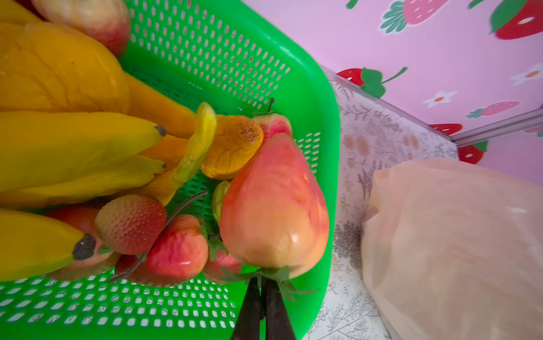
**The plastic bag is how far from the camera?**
About 0.176 m.

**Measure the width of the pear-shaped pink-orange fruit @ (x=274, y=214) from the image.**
Roughly 0.053 m.

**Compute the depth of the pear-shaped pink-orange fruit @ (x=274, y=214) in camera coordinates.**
0.077 m from the camera.

